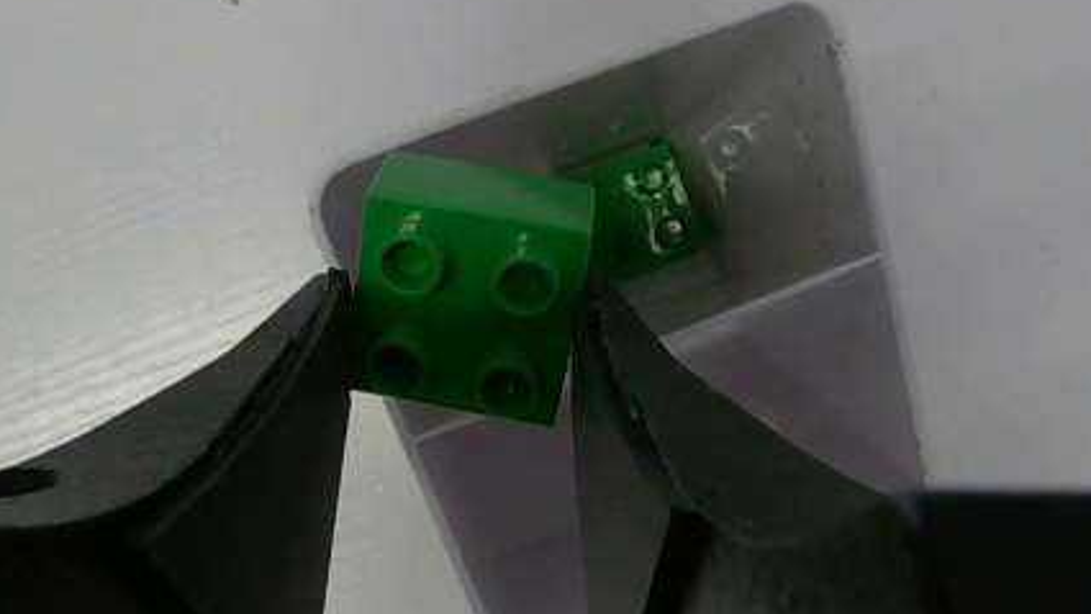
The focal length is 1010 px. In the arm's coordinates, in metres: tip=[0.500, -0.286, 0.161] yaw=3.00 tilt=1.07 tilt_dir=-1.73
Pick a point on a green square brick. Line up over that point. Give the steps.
Green square brick: pixel (473, 255)
Going straight down, the gripper lands at: (462, 292)
Offset right in the picture: about 0.001 m
Offset up in the picture: about 0.004 m
Picture right, in the arm's axes = (cos(yaw), sin(yaw)) = (cos(3.00), sin(3.00)) = (-0.990, 0.141)
Picture up, in the arm's axes = (-sin(yaw), cos(yaw)) = (-0.141, -0.990)
Move = offset right * picture right + offset up * picture up = 0.001 * (-0.990, 0.141) + 0.004 * (-0.141, -0.990) = (-0.002, -0.004) m
Goal = tip + move = (0.500, -0.286) + (-0.002, -0.004) = (0.498, -0.290) m
Length of the move = sqrt((-0.002)^2 + (-0.004)^2) = 0.004 m
Already lined up (within 0.02 m)? 0.004 < 0.02, so yes
